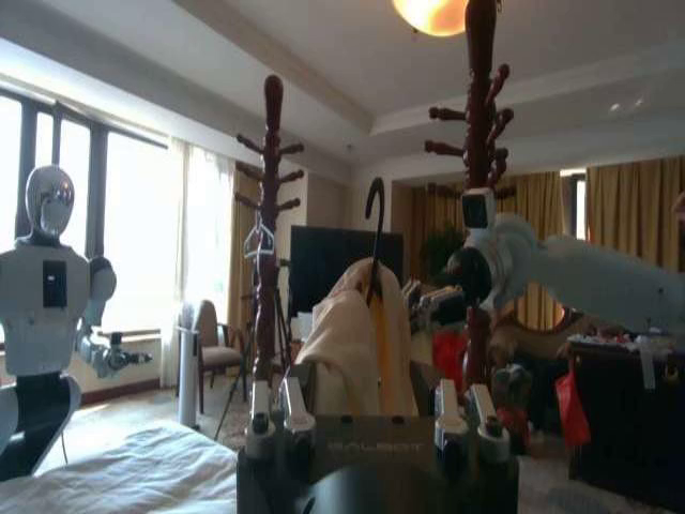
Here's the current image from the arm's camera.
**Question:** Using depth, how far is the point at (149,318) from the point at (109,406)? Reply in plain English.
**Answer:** Measured point to point, the point at (149,318) and the point at (109,406) are 0.98 metres apart.

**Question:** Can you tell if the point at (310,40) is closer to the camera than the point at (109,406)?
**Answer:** Yep.

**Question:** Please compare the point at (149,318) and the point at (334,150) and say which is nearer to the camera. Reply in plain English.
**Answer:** Depth-wise, of the point at (149,318) and the point at (334,150), the nearer is the point at (149,318).

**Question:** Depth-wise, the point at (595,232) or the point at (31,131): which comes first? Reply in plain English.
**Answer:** Weighing the point at (595,232) against the point at (31,131) for camera distance, the nearer is the point at (31,131).

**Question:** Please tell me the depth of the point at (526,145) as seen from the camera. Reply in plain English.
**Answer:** Relative to the camera, the point at (526,145) sits at a depth of 4.61 metres.

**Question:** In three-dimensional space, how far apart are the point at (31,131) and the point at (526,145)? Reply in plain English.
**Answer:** Straight-line distance, the point at (31,131) to the point at (526,145): 5.68 metres.

